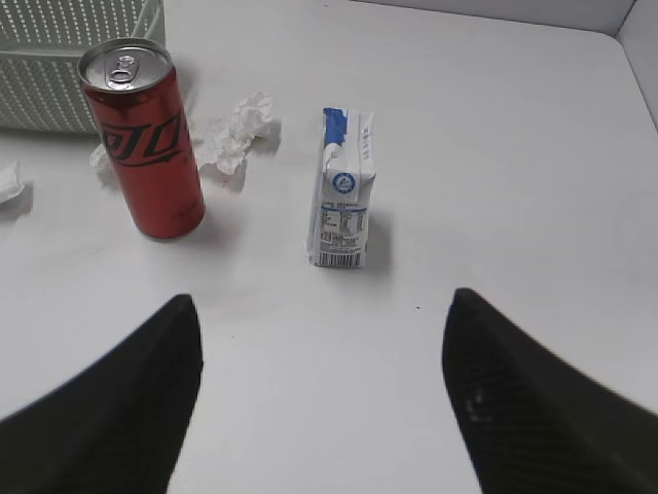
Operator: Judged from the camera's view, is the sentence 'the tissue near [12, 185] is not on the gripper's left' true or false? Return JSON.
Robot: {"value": "false"}
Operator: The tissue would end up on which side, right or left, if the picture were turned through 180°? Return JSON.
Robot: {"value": "right"}
